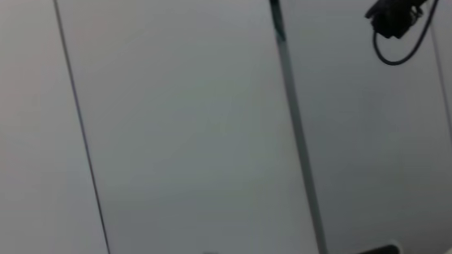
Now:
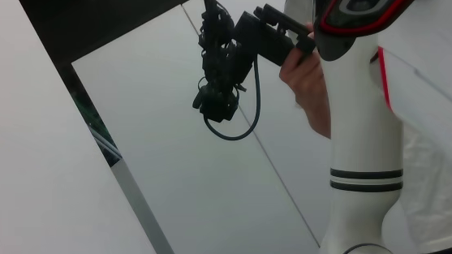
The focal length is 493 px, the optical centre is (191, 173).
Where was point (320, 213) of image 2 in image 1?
out of view
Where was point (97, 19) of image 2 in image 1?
out of view
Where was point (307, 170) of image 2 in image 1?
out of view
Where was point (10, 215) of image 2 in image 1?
[168, 77]
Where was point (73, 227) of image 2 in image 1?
[220, 103]
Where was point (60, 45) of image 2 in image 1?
out of view
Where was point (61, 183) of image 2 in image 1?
[219, 59]
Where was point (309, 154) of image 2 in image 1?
out of view
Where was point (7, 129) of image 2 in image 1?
out of view
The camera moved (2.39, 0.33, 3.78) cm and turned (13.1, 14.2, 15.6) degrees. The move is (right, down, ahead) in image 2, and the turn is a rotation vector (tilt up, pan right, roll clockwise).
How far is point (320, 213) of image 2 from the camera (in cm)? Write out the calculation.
In image 1: out of view, so can't triangulate
Depth ≈ 114.3 cm
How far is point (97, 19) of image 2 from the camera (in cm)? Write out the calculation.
In image 1: out of view, so can't triangulate
Depth ≈ 234.9 cm
